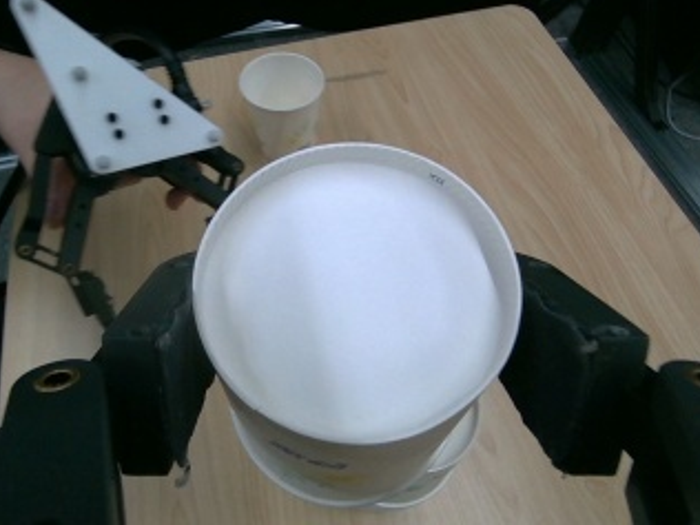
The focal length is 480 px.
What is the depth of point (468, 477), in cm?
33.0
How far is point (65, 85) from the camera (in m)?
0.205
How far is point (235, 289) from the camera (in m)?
0.085
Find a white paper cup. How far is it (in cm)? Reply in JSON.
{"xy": [282, 76], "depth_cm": 43.5}
